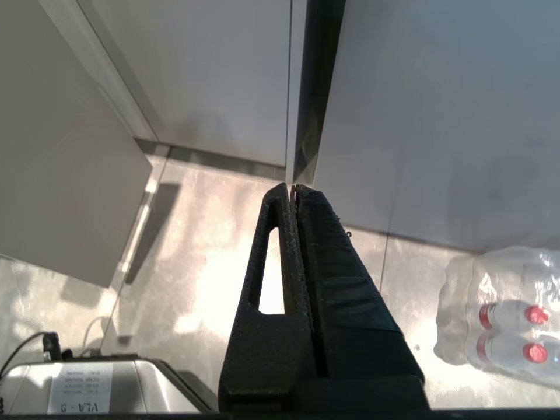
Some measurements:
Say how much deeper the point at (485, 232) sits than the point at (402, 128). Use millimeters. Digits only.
241
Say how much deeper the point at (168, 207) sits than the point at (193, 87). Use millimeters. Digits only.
257
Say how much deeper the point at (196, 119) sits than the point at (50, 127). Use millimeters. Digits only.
228
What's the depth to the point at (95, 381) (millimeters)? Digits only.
573
